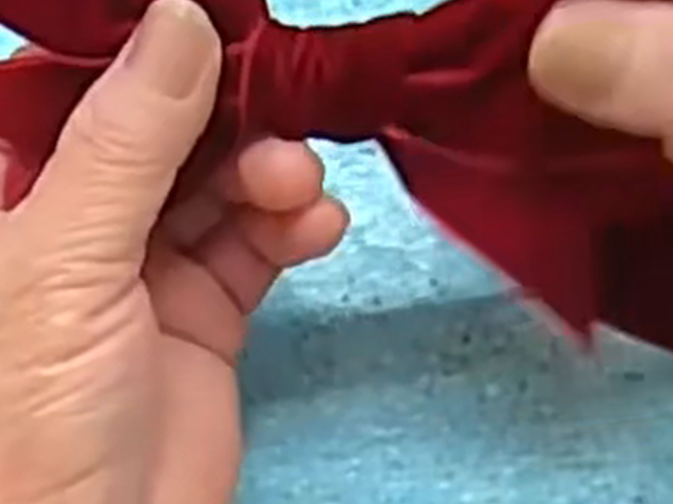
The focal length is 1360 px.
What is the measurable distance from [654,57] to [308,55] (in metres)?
0.061

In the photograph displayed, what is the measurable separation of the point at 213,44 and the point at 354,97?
28 mm

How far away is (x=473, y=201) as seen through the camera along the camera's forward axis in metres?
0.261

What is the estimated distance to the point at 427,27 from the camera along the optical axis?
0.248m

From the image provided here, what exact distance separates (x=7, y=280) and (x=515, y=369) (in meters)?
0.132

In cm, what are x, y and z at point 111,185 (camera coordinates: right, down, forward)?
(-3.9, -1.1, 23.1)

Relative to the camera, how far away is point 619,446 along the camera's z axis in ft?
1.023

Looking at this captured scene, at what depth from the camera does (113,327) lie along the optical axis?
8.99 inches

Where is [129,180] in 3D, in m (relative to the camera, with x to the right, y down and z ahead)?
(-0.036, -0.012, 0.232)

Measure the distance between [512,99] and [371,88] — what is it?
27 mm

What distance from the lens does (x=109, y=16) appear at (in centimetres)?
24.4

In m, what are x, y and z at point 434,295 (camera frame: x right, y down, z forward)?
(0.023, 0.010, 0.320)

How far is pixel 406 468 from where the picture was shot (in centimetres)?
30.8

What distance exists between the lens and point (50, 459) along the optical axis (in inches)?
8.73

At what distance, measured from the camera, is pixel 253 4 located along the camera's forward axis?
9.63 inches

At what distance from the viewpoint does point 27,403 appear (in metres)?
0.221

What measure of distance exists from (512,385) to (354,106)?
0.096m
